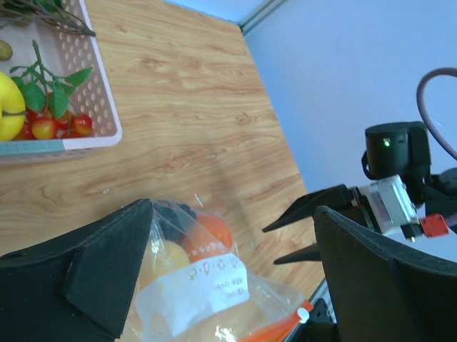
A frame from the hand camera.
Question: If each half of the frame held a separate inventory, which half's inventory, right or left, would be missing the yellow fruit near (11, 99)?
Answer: Right

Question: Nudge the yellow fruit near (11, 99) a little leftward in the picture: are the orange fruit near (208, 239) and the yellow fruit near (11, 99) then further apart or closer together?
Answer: Further apart

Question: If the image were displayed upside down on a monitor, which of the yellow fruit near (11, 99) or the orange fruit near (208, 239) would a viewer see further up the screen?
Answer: The orange fruit

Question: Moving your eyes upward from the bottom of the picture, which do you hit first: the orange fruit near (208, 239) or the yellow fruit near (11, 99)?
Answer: The orange fruit

